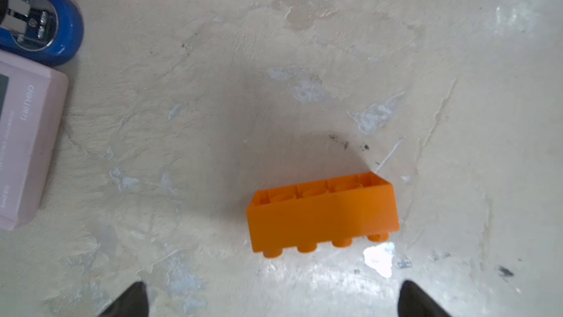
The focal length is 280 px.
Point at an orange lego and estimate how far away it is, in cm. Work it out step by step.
Position in the image: (341, 208)
Edge pixels: (249, 227), (395, 203)
Size in pixels = sqrt((395 - 249)^2 + (227 - 203)^2) = 148 px
Physical size: about 6.3 cm
Distance from the camera = focal length * physical size / size in pixels = 280 * 6.3 / 148 = 11.9 cm
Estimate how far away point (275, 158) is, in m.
0.151
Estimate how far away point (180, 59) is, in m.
0.153
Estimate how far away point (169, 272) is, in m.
0.157
